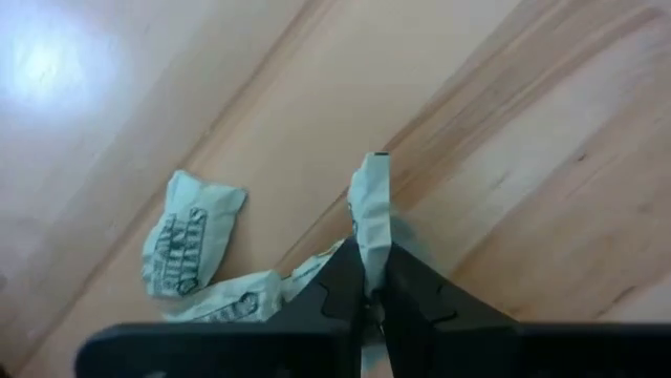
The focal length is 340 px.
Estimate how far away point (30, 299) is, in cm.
15.7
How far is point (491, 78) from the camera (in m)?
0.106
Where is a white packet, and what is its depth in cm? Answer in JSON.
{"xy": [190, 235], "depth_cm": 12.4}
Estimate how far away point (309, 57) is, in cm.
12.0
